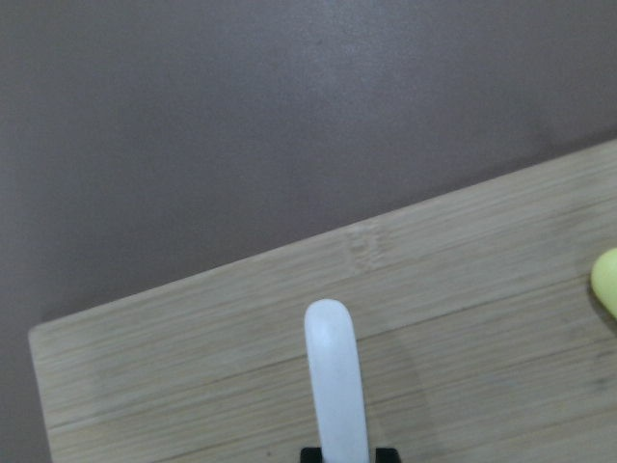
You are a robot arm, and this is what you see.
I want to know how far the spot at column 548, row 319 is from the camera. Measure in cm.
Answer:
15.4 cm.
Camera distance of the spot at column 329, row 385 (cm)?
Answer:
12.8 cm.
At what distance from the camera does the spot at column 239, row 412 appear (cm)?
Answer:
16.5 cm.
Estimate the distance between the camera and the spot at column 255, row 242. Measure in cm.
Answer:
19.0 cm.
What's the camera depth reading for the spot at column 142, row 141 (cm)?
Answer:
20.3 cm.
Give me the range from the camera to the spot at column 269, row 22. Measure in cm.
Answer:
20.2 cm.
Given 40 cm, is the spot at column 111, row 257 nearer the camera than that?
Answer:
Yes.
